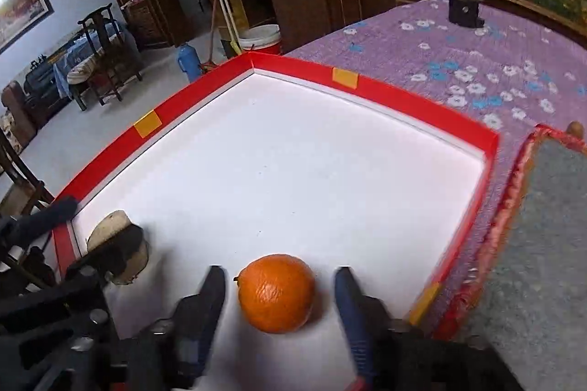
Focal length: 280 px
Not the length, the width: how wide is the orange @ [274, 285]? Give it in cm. 3.1 cm
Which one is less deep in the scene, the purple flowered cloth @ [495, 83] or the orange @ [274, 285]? the orange
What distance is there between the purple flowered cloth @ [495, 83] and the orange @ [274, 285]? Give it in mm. 327 mm
